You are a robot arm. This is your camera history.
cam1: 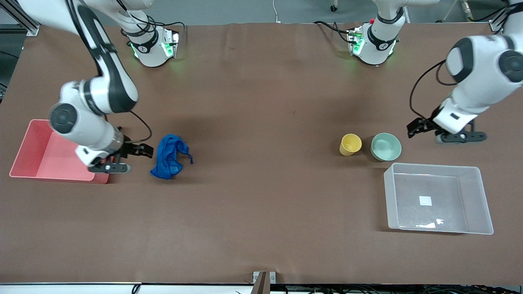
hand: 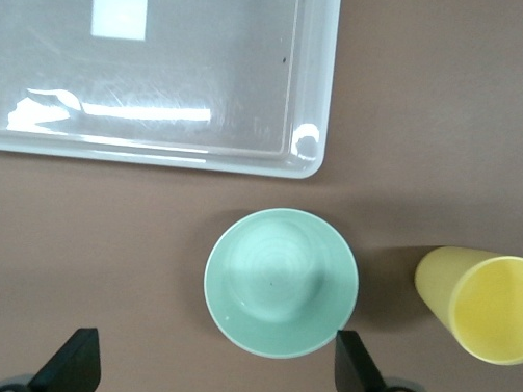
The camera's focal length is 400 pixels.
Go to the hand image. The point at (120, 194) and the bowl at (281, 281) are 0.160 m apart.
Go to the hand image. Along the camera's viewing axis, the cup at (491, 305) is 0.332 m out.
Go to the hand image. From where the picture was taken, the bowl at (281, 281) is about 0.358 m away.
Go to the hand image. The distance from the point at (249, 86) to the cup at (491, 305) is 0.267 m.
